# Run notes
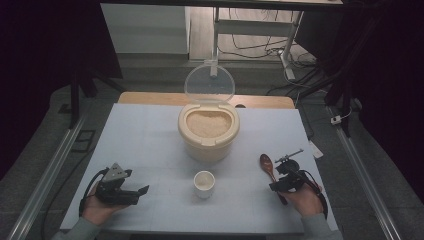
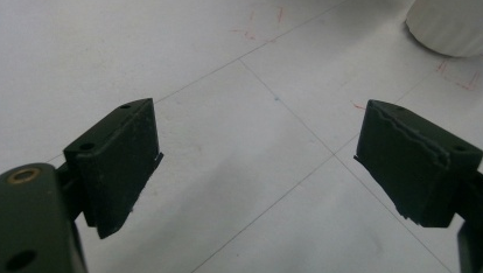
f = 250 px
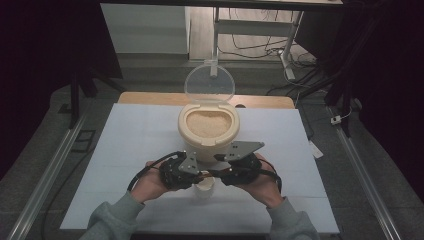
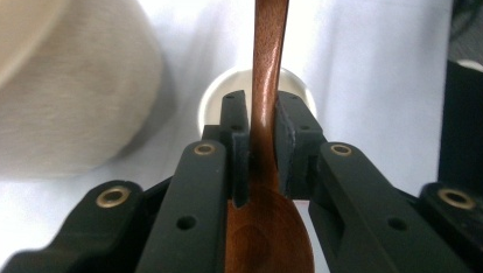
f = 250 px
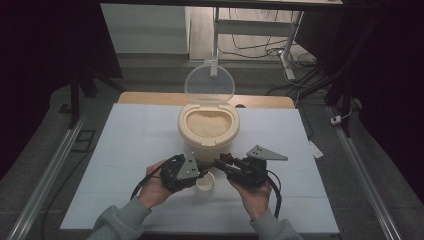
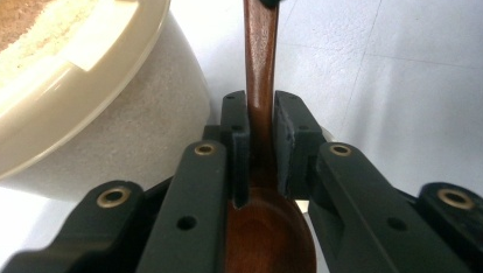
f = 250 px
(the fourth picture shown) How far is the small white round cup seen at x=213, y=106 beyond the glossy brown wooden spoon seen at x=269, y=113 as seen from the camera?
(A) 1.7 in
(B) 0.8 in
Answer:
(A) 1.7 in
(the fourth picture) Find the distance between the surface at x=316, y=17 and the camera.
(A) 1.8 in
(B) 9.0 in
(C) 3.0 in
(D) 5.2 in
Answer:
(B) 9.0 in
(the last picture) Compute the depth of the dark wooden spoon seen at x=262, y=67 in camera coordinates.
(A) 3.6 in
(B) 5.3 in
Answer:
(A) 3.6 in
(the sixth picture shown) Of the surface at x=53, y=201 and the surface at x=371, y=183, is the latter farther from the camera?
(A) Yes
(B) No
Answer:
(B) No
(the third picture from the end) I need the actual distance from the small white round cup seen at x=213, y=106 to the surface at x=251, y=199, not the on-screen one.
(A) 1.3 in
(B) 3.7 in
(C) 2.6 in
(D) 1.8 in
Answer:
(C) 2.6 in
